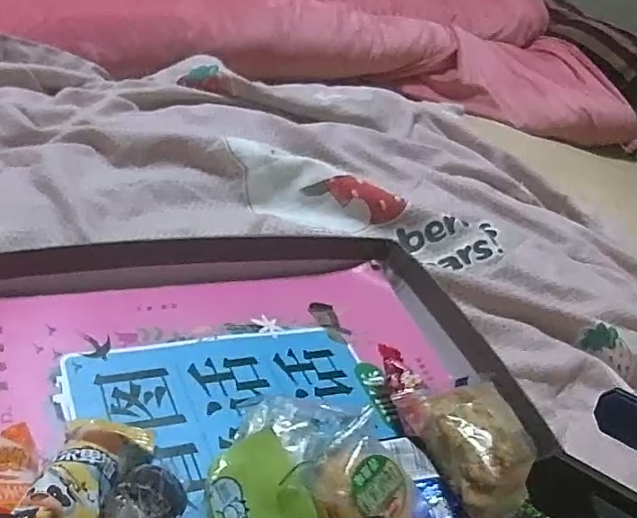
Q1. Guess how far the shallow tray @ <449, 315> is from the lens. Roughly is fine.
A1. around 0.36 m

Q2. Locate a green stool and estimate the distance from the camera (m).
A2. I can't answer that: there isn't a green stool in the photo.

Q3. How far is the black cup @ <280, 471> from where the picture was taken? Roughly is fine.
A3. I can't find the black cup in this picture.

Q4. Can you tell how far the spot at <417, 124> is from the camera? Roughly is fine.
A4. around 0.67 m

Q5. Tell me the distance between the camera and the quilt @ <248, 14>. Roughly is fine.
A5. around 0.75 m

